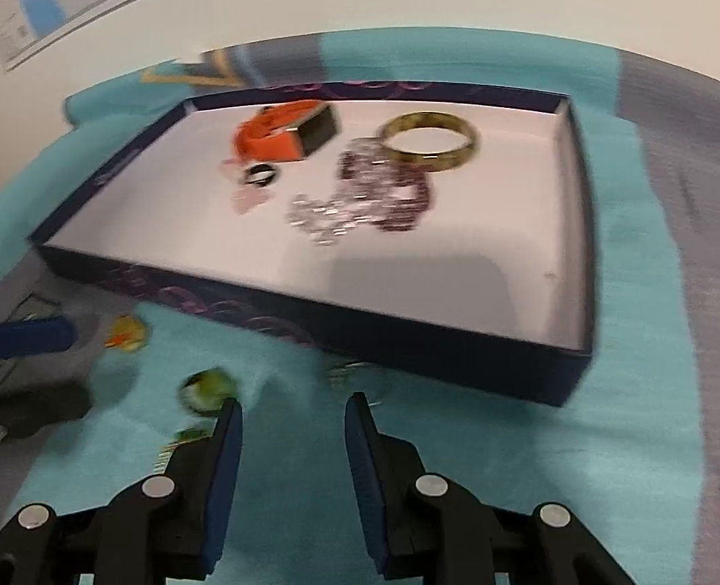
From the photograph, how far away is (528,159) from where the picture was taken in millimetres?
219

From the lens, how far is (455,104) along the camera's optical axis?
242 millimetres

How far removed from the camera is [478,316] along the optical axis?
15.5cm

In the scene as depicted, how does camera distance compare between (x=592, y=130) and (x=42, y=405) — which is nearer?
(x=42, y=405)

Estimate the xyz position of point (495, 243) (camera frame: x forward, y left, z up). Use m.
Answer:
(0.179, -0.061, 0.022)

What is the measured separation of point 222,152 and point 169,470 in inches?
9.85

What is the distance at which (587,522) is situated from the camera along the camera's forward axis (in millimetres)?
98

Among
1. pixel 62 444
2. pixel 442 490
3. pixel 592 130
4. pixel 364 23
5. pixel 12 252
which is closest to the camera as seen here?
pixel 442 490

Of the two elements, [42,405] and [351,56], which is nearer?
[42,405]

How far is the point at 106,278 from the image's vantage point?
0.604 ft

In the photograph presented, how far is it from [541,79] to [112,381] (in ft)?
1.144

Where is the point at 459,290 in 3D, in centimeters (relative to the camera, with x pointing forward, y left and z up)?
(16.5, -4.0, 0.1)

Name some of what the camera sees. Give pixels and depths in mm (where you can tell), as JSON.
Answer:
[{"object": "green ring", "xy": [204, 389]}, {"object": "tray", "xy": [357, 336], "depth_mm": 136}, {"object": "orange-green trinket", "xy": [127, 336], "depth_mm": 166}, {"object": "blurred silver ring", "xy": [346, 370]}]

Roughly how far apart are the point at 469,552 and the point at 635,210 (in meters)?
0.193

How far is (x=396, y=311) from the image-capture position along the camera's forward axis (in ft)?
0.531

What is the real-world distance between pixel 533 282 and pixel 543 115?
12.9 centimetres

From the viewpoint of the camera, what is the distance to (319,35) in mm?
325

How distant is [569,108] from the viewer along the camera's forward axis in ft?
0.668
